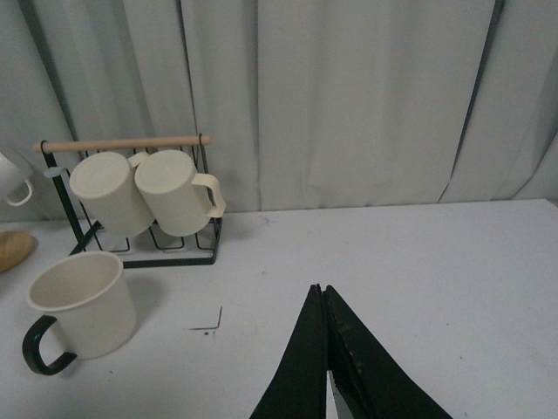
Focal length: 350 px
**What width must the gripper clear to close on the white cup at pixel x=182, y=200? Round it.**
I'd say 8 centimetres.

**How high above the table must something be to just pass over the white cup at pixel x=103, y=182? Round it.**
It reaches 17 centimetres.

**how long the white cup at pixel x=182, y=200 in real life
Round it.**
Somewhere around 12 centimetres.

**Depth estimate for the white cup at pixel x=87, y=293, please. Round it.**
Estimated at 42 centimetres.

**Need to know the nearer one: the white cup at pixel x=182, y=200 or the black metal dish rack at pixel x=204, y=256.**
Looks like the white cup.

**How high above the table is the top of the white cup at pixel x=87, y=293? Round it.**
It reaches 9 centimetres.

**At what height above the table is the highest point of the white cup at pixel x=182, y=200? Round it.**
Its top is 17 centimetres up.

